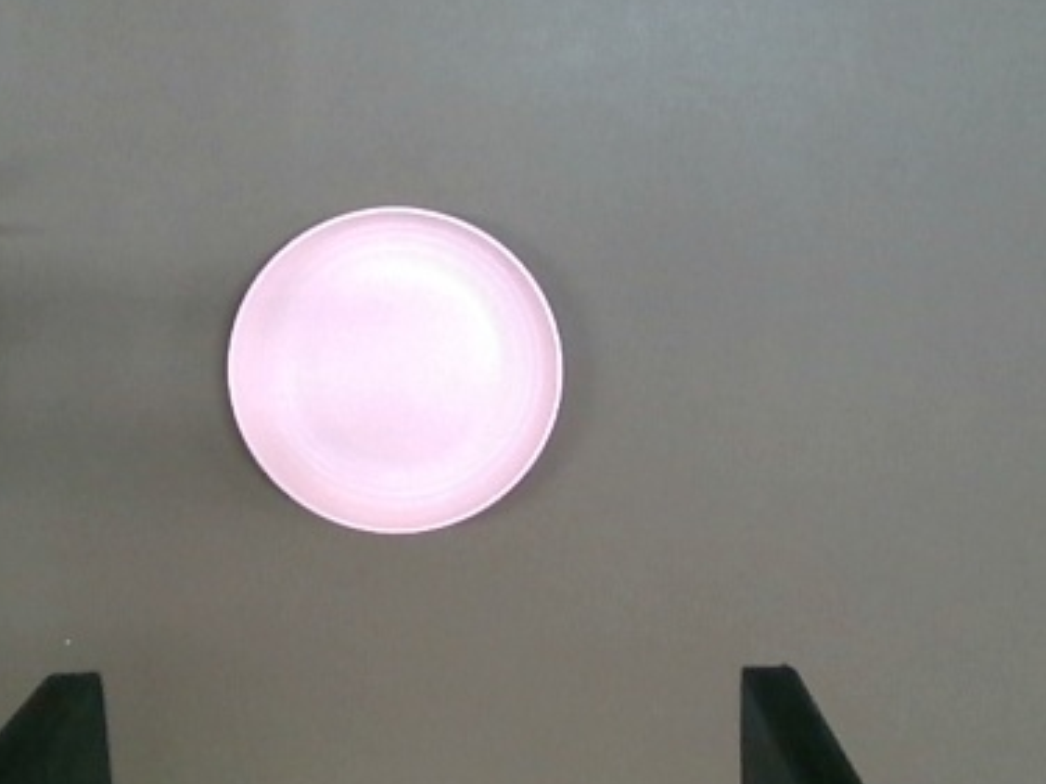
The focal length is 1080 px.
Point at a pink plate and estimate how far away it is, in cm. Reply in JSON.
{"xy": [393, 343], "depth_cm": 64.7}
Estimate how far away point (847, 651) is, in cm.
69.2
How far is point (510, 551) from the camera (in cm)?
67.6
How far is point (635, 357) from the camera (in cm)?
66.0
